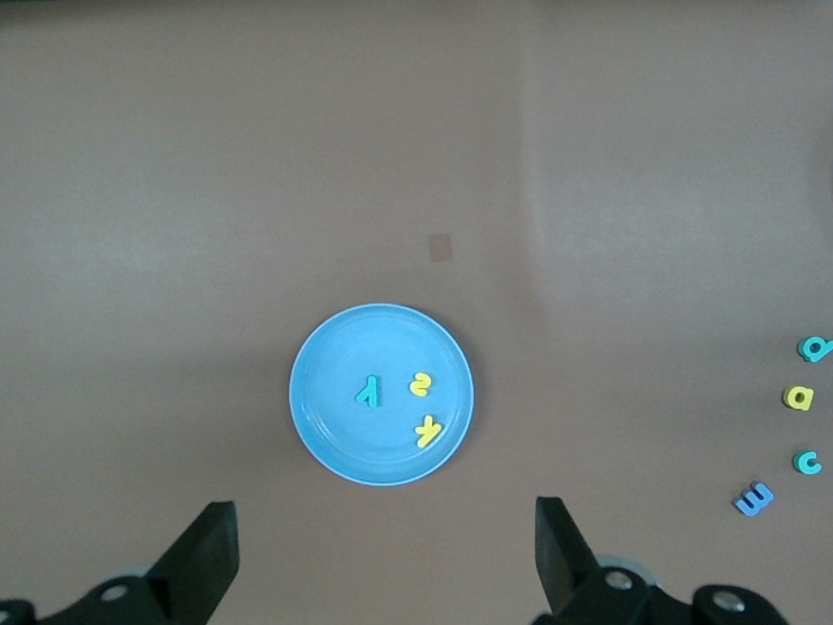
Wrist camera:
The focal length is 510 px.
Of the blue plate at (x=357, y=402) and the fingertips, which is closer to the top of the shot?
the blue plate at (x=357, y=402)
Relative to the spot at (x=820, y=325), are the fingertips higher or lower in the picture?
lower
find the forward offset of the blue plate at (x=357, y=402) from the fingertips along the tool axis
39.1 cm
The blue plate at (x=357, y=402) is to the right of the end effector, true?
nope
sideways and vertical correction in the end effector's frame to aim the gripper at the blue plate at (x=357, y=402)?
left by 6.1 cm; down by 6.6 cm
